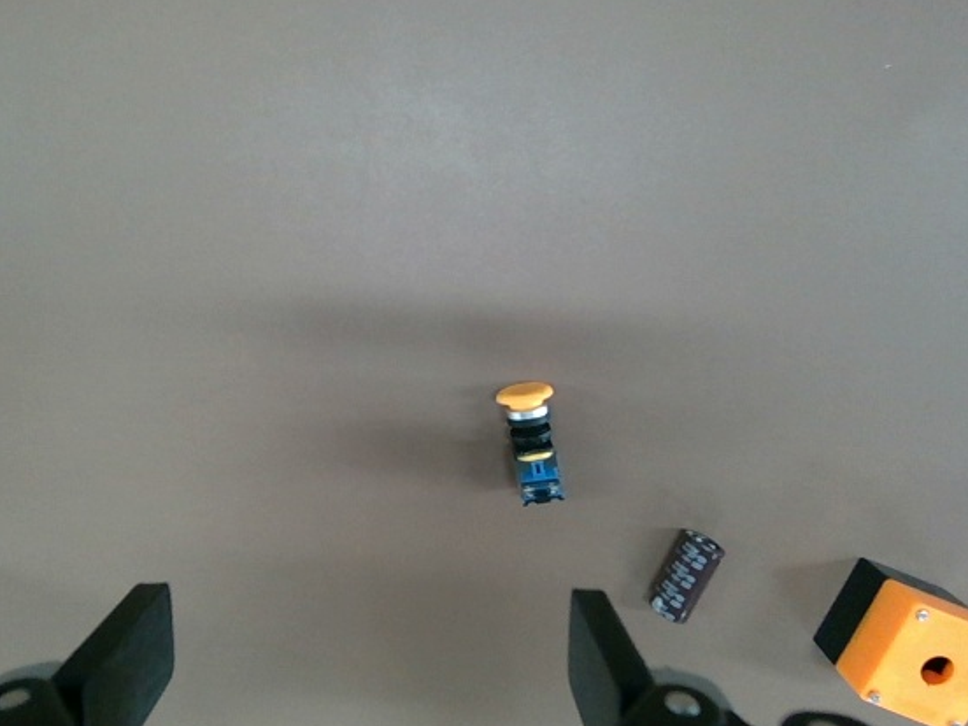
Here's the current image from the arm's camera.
Input: If y coordinates were measured upward from the bottom edge of the photo, which of the orange-yellow capped button near column 532, row 444 or the black cylinder near column 690, row 569 would have the smaller y?
A: the orange-yellow capped button
B: the black cylinder
Output: B
Input: To slide the black cylinder near column 690, row 569 away from the orange-yellow capped button near column 532, row 444, which way do I push it, left or right, from the camera's view?
A: right
B: left
Output: A
Input: If a laser dot intended for the black cylinder near column 690, row 569 fell on the orange-yellow capped button near column 532, row 444, would the dot be off to the left or right of where it should be?
A: left
B: right
Output: A
Input: Sweeping your gaze up the frame from its lower edge, which would you notice first, the black cylinder near column 690, row 569 or the orange-yellow capped button near column 532, row 444?
A: the black cylinder
B: the orange-yellow capped button
Output: A
Input: Which side of the image, left or right, is nearer to the orange box near column 911, row 644?
A: right
B: left
Output: A
